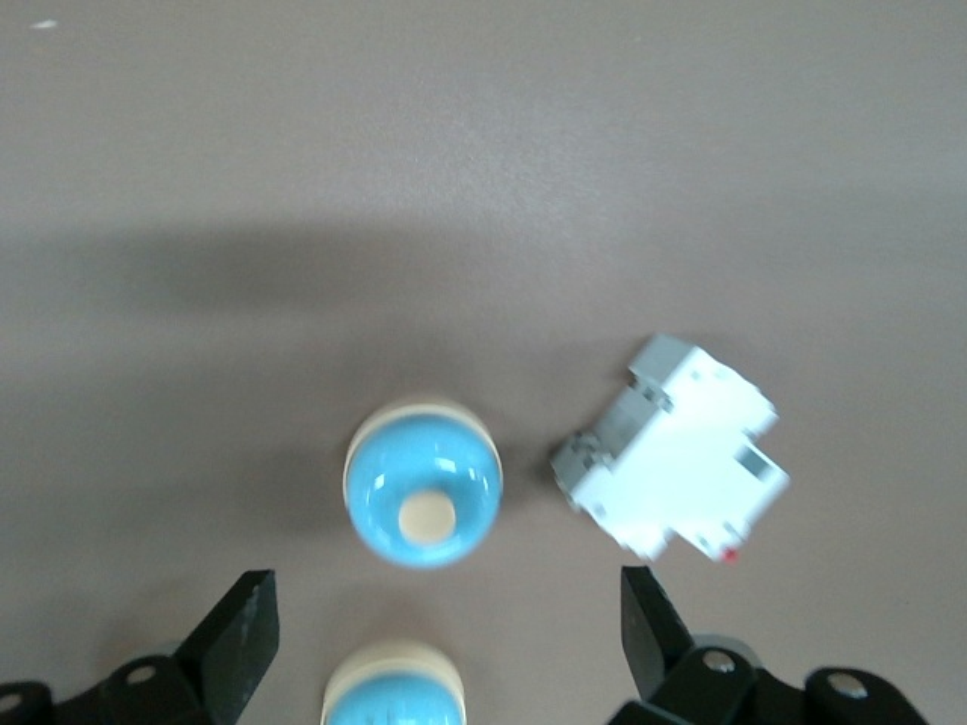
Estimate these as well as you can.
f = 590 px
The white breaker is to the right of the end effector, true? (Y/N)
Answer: Y
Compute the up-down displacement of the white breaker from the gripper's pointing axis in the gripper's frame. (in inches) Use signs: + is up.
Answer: +0.7
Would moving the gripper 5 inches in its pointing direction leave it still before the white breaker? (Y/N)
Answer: N
